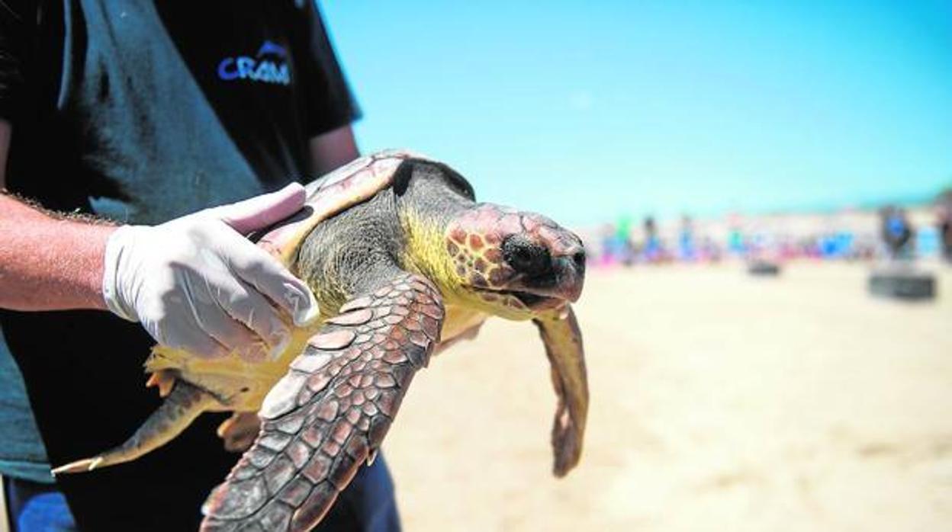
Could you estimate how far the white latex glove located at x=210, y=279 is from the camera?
It's 0.701 m away.
